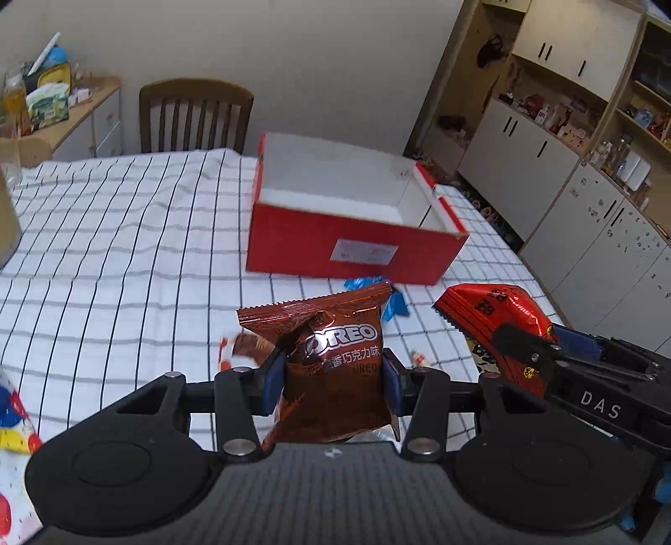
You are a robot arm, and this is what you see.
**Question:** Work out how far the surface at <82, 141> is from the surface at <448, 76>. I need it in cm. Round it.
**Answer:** I'd say 298 centimeters.

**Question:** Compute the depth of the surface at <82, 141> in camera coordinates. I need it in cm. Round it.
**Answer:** Approximately 57 centimeters.

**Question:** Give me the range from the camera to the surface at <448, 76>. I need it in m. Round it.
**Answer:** Roughly 2.38 meters.

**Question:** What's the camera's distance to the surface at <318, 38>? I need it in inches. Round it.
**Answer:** 35 inches.

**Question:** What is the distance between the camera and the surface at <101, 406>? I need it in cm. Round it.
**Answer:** Its depth is about 21 centimeters.

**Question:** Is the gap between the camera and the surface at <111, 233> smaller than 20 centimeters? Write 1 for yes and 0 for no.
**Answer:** 0

